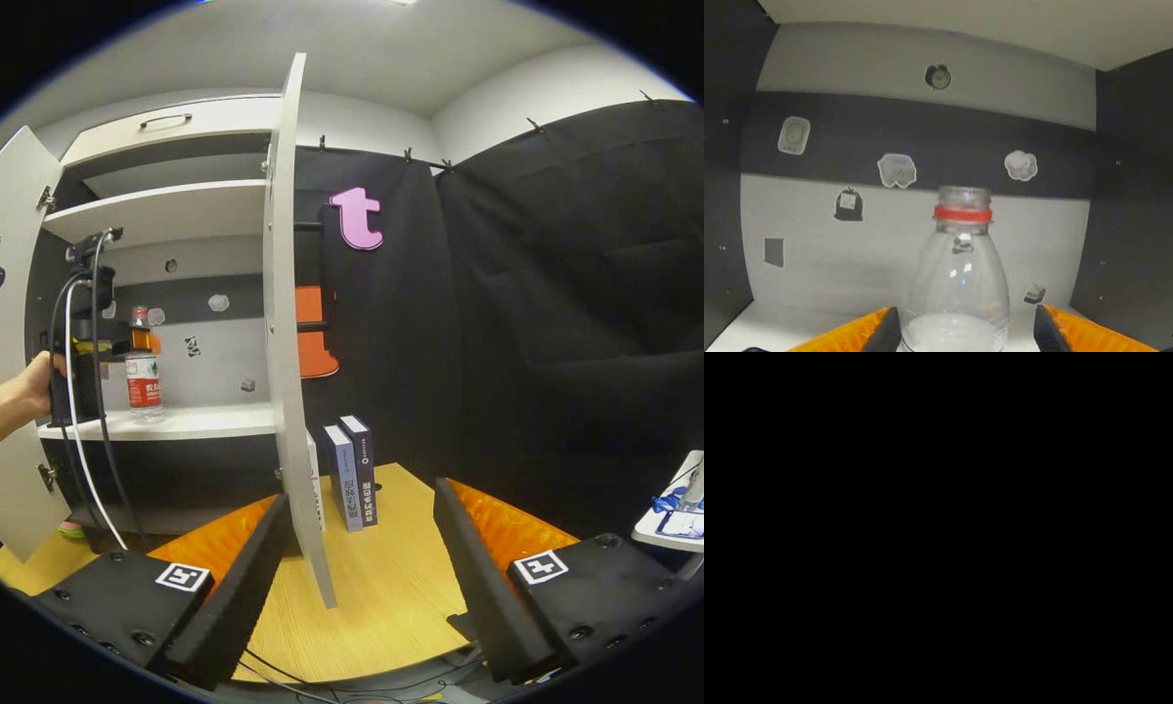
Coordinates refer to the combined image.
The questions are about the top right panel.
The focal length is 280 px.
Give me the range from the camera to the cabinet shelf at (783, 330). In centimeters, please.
26.0 cm.
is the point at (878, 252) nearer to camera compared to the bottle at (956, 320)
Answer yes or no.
No.
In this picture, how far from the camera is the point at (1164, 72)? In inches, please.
9.2 in.
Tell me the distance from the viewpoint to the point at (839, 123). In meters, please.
0.312 m.
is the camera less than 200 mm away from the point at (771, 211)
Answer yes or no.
No.
